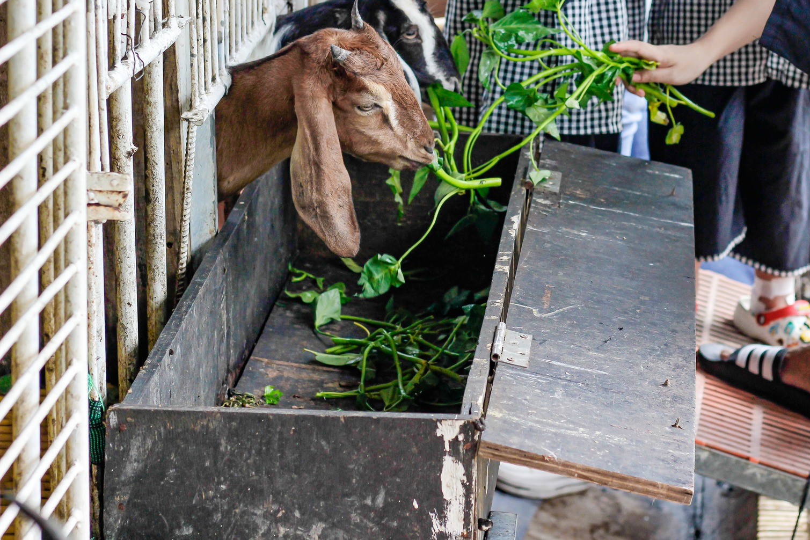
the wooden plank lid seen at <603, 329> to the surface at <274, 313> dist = 0.65 m.
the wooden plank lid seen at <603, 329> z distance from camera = 2.26 m.
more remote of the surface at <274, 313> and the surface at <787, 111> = The surface at <787, 111>.
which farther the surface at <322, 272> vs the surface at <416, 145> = The surface at <322, 272>.
